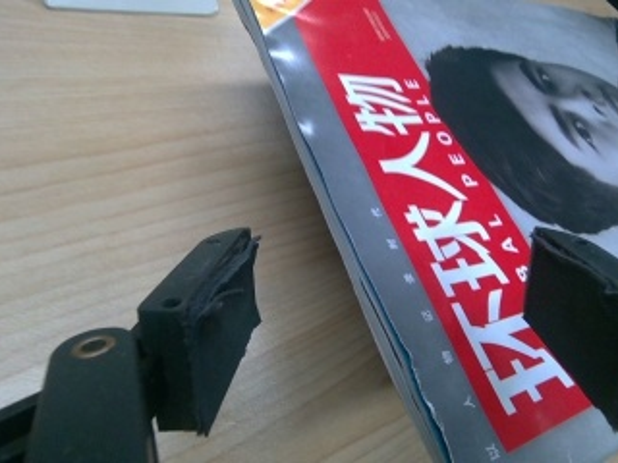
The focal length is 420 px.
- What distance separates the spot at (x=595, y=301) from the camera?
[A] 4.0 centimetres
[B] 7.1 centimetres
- B
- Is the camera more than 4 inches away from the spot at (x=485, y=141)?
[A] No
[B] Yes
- B
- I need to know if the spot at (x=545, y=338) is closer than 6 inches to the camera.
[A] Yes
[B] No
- A
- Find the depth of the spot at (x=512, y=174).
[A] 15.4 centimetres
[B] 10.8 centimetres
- A
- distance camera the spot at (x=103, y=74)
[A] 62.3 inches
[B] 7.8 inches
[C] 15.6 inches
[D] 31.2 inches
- B
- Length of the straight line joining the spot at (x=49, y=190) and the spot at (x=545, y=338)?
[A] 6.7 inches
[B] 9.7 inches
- A
